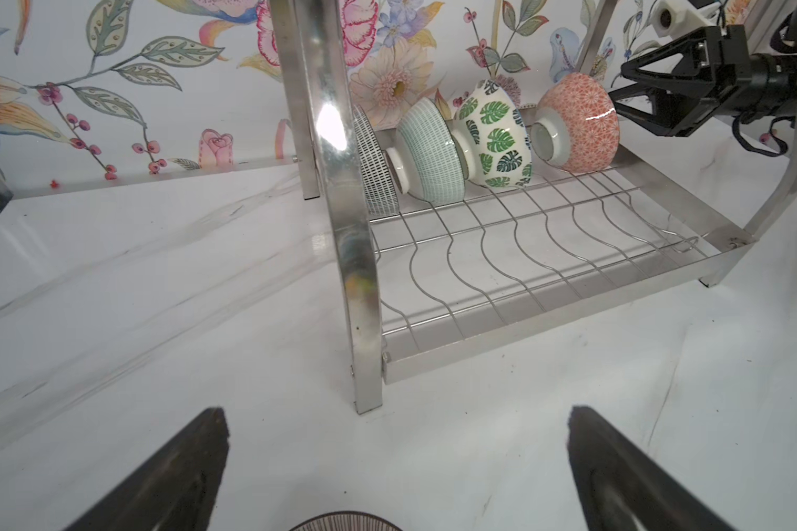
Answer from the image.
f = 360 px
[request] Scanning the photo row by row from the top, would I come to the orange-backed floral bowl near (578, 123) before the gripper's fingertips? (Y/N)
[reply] Y
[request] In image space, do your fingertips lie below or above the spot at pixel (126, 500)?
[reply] above
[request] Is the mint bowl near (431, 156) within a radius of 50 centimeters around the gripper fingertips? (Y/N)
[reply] Y
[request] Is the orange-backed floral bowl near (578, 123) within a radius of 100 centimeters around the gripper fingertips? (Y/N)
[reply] Y
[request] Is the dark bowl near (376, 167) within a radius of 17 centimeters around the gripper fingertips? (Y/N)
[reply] N
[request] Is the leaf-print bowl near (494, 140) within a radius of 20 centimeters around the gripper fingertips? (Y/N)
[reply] N
